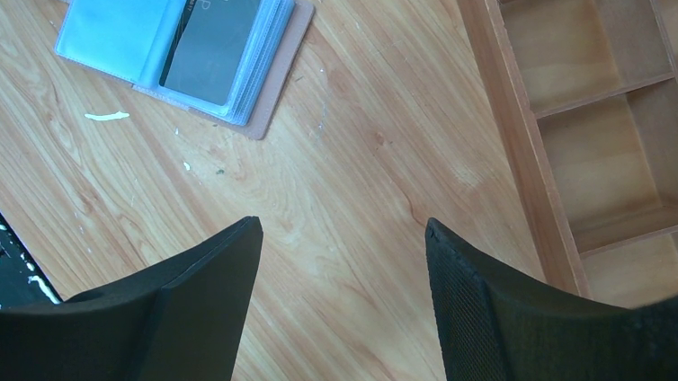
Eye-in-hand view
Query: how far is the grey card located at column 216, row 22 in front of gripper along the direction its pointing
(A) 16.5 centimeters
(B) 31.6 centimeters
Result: A
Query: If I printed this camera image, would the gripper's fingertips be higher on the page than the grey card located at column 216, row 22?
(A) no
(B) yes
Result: A
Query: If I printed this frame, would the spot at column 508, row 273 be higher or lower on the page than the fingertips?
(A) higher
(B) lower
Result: B
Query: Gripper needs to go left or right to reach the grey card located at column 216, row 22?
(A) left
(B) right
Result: A
